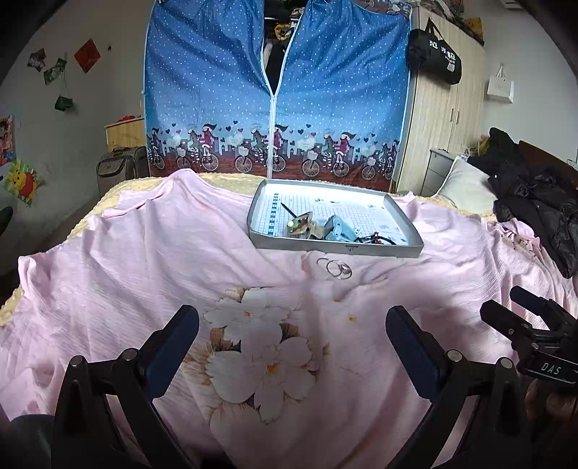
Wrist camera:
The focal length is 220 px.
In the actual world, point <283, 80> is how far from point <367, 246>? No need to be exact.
1001 mm
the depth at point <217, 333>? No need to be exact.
193 mm
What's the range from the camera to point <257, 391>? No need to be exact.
155 mm
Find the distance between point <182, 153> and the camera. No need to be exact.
1056 mm
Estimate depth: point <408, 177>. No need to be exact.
1280 mm
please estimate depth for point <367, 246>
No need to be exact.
378 mm
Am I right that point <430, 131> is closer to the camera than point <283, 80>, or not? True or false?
false
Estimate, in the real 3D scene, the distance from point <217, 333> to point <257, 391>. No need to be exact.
68 mm
